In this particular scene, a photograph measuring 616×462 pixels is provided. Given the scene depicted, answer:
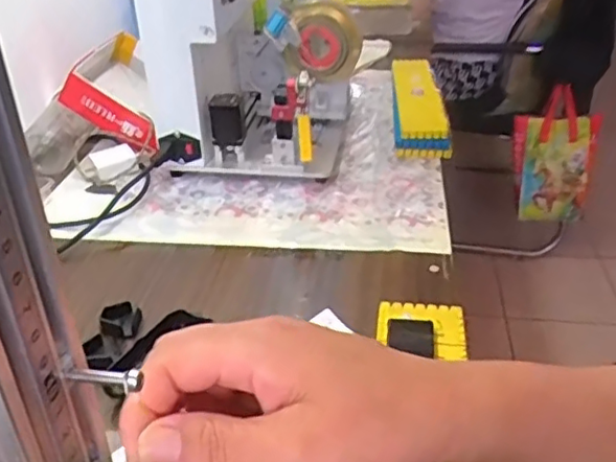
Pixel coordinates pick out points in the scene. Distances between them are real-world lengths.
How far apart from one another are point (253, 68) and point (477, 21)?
0.622m

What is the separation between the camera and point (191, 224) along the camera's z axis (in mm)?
794

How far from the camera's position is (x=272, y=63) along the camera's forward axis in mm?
969

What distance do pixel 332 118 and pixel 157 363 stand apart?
77.9cm

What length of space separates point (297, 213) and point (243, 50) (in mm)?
335

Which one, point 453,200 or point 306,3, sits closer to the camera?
point 306,3

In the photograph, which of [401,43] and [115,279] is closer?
[115,279]

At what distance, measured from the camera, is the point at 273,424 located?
0.235m

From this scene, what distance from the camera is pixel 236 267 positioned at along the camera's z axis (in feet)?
2.398

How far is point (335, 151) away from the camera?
3.077ft

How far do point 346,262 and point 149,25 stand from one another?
39.9 cm

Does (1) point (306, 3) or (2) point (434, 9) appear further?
(2) point (434, 9)

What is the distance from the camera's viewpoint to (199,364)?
9.71 inches

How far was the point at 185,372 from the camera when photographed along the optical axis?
0.247m

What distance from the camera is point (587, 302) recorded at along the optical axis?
1.682 meters

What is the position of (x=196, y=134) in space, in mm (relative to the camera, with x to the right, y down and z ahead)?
(-150, -130, 871)

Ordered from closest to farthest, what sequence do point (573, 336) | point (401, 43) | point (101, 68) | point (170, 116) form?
point (170, 116), point (101, 68), point (401, 43), point (573, 336)

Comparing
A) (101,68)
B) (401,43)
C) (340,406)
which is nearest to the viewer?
(340,406)

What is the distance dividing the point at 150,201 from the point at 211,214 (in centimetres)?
9.2

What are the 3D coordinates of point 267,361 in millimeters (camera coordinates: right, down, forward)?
(-15, 49, 242)

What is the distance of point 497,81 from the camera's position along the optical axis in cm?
149.9

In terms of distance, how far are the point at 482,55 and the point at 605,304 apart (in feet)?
2.476

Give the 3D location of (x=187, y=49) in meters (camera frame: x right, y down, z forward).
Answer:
(-0.151, -0.228, 0.815)
